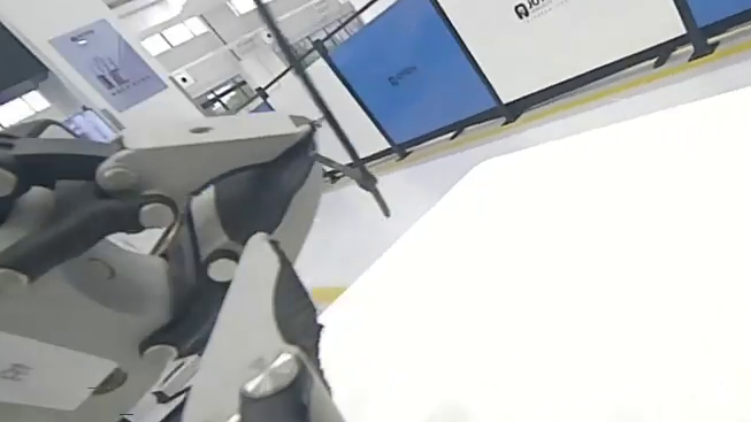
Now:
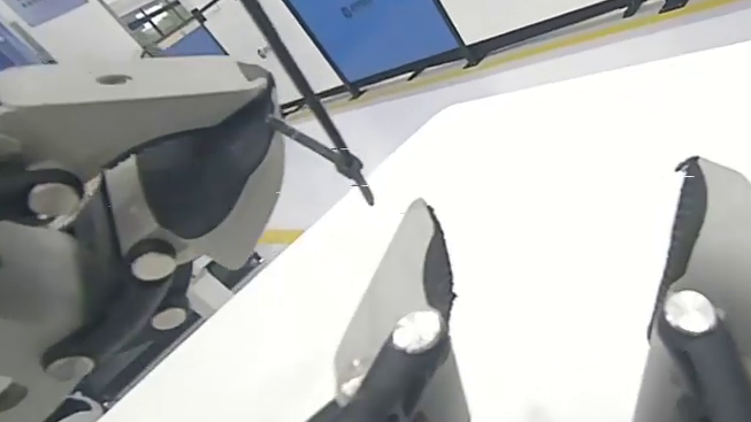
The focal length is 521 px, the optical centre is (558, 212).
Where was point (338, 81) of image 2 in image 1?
[386, 144]
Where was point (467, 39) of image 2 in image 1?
[504, 98]
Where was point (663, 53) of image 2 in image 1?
[693, 97]
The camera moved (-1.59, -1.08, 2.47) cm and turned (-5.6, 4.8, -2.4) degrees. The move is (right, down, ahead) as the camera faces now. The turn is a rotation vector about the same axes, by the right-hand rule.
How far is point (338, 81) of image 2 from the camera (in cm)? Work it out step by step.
In image 1: (386, 144)
Lens distortion: small
Without the rotation = (386, 144) rotated by (5.6, -4.8, 2.4) degrees = (337, 80)
Parallax in x = 337 - 338 = -1 px, too small to triangulate
Estimated depth ~ 391.7 cm
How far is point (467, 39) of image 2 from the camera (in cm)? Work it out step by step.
In image 1: (504, 98)
Lens distortion: small
Without the rotation = (504, 98) rotated by (5.6, -4.8, 2.4) degrees = (463, 38)
Parallax in x = 463 - 467 = -4 px, too small to triangulate
Estimated depth ~ 314.1 cm
